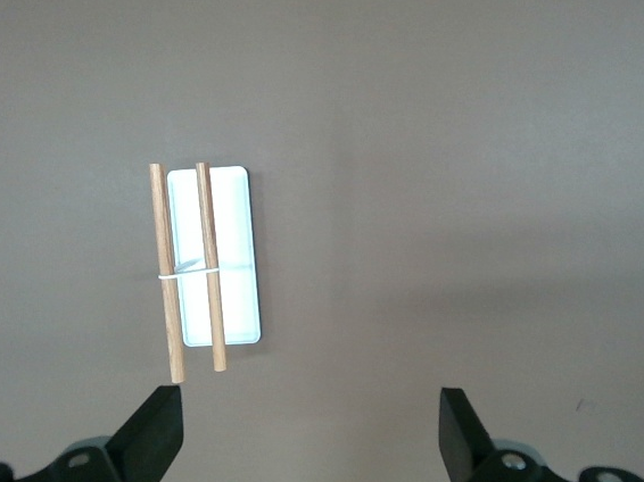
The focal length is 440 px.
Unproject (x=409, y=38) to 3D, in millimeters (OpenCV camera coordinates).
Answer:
(114, -265, 573)

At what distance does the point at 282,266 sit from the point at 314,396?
18.7 centimetres

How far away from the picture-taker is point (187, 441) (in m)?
0.62

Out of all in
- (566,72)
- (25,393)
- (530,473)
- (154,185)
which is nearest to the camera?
(530,473)

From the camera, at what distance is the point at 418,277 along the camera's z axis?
0.59 meters

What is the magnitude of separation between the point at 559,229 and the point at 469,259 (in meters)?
0.13

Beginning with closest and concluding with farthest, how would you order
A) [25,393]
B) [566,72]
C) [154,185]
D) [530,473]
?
[530,473]
[154,185]
[566,72]
[25,393]

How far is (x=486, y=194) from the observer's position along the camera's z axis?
0.58m

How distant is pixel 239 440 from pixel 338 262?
0.950 feet

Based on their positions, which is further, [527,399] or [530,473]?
[527,399]

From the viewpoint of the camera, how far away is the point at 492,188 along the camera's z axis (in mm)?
584

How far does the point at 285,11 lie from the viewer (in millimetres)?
576

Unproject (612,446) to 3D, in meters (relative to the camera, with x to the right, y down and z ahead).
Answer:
(0.415, 0.293, 0.604)

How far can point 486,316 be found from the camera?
23.47 inches

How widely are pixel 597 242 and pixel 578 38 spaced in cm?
27.3

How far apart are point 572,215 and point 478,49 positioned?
0.838ft

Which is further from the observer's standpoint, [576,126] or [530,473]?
[576,126]

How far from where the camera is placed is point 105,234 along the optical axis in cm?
60.4

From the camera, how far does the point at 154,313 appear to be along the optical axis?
2.002 ft

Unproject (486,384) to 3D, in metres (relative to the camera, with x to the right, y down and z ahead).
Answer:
(0.230, 0.201, 0.603)

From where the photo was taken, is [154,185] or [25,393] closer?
[154,185]

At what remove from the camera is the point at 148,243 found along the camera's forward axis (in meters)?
0.60

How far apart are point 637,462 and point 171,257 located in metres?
0.69
